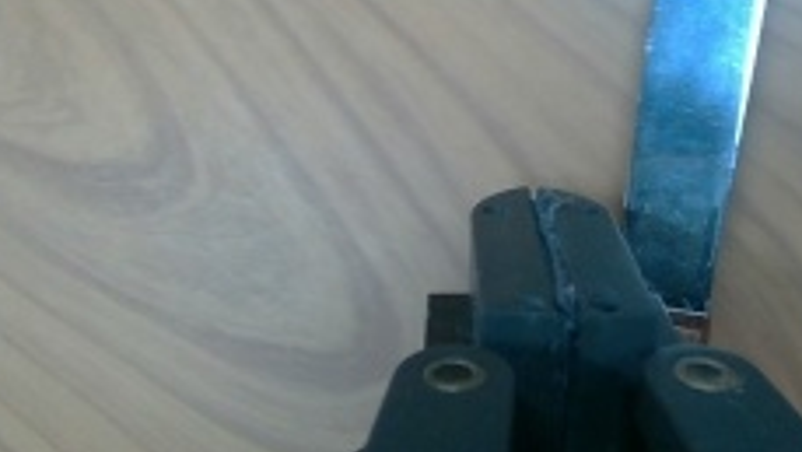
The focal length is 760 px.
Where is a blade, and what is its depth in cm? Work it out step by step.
Position in the image: (705, 12)
Endpoints: (649, 36), (753, 51)
Apparent size = sqrt((753 - 649)^2 + (51 - 36)^2) = 105 px
Actual size: about 1.4 cm
Distance = focal length * actual size / apparent size = 760 * 1.4 / 105 = 10.1 cm
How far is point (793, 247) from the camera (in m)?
0.104
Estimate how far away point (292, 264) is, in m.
0.121
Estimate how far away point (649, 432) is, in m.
0.066
